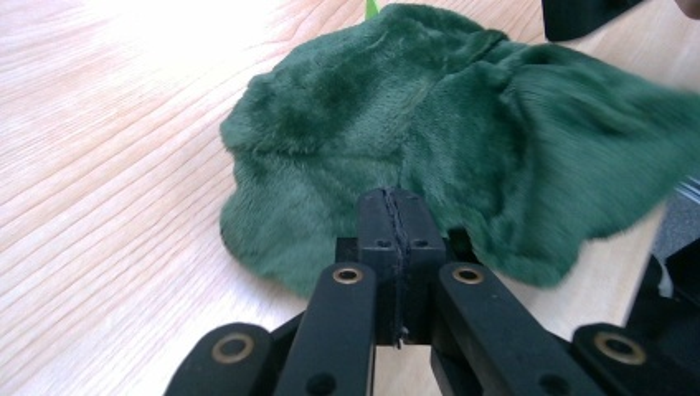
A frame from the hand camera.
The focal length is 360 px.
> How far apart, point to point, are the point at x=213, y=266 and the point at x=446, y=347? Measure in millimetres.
122 mm
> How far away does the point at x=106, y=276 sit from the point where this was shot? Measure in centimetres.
15.6 cm
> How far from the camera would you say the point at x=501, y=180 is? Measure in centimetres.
14.5 cm
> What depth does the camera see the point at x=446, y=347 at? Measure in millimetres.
74 mm
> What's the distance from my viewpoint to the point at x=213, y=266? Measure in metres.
0.164 m
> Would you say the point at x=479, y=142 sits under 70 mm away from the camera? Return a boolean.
False
